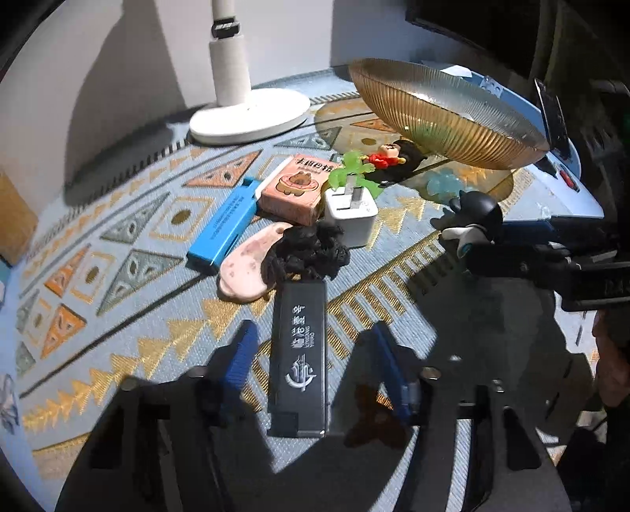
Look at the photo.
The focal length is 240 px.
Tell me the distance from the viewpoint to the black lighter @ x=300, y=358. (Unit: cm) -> 10.6 cm.
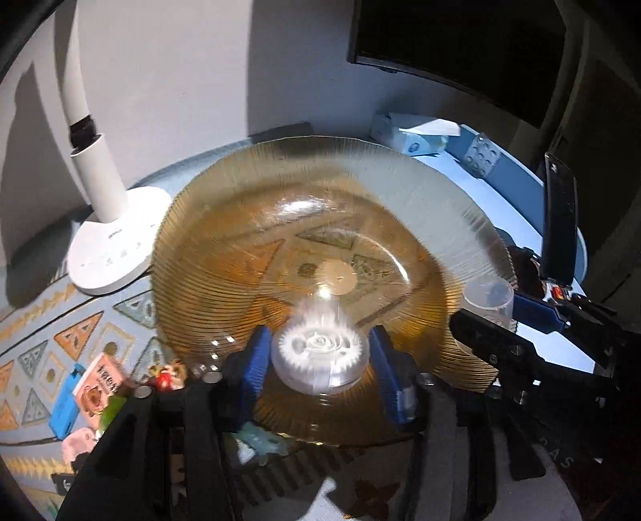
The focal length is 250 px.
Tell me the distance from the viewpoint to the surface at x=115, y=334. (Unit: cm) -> 15.8 cm.
